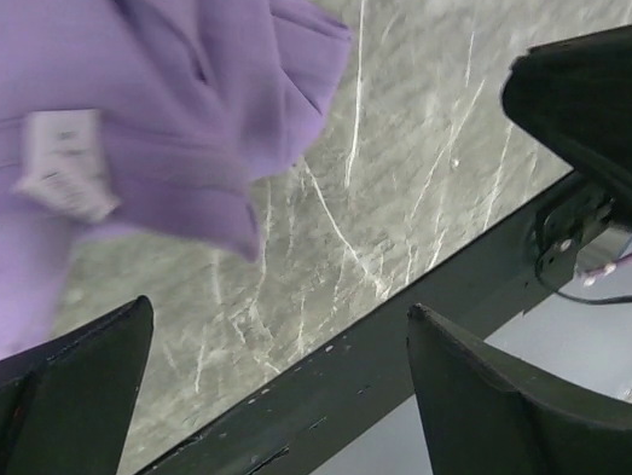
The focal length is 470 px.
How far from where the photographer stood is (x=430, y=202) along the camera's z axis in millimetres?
315

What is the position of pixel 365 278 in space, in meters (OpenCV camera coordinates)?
(0.033, 0.027, 0.316)

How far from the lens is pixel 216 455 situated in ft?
1.037

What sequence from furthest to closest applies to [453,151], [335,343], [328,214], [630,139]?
1. [335,343]
2. [453,151]
3. [328,214]
4. [630,139]

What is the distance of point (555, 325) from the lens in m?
0.494

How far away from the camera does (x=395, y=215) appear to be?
30.4 cm

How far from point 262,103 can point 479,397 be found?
143 millimetres

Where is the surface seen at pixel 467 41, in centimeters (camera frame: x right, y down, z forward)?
(8.4, -10.9, 27.0)

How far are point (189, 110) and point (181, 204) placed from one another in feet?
0.080

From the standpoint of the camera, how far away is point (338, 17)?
22.5 cm

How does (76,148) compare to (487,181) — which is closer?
(76,148)

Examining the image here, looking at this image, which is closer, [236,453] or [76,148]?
[76,148]

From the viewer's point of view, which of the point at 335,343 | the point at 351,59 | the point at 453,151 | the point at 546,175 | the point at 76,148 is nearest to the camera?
the point at 76,148

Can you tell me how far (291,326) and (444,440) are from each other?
196 mm

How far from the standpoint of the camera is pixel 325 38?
20.7cm

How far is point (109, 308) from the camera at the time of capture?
0.230 metres

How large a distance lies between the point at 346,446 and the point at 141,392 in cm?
19.9

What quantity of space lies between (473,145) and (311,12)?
154mm

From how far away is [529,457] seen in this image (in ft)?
0.232

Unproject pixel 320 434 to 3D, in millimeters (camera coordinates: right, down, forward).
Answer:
(4, 154, 363)

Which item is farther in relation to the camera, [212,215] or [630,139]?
[212,215]

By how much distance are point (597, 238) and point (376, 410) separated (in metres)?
0.266

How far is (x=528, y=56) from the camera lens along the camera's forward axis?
0.088 metres
